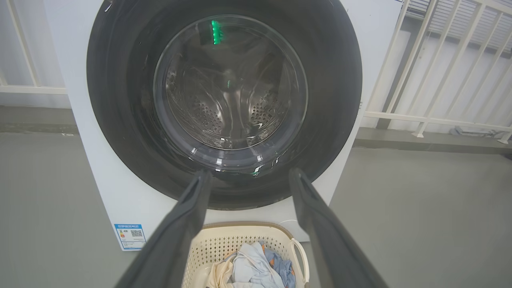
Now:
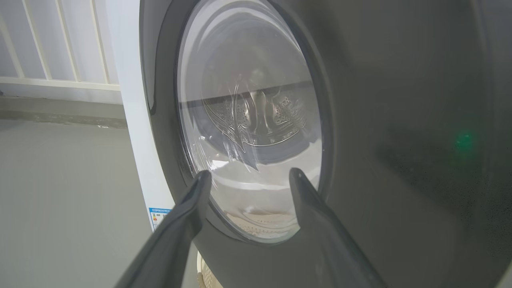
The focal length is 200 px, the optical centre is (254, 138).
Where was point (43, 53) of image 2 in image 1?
out of view
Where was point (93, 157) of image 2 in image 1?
[56, 169]
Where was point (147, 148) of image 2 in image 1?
[105, 160]
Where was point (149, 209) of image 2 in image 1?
[115, 226]
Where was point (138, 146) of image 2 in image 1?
[95, 158]
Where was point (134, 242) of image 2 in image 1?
[100, 261]
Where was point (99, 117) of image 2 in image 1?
[63, 124]
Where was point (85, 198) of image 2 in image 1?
[46, 215]
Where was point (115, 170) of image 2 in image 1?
[79, 182]
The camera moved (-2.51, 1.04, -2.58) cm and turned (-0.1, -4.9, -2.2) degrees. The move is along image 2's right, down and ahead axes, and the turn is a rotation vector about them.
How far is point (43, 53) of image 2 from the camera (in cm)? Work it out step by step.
In image 1: out of view, so can't triangulate
Estimated depth ≈ 99.8 cm
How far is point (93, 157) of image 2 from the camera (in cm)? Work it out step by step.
In image 1: (56, 169)
Lens distortion: too large to triangulate
Estimated depth ≈ 89.9 cm
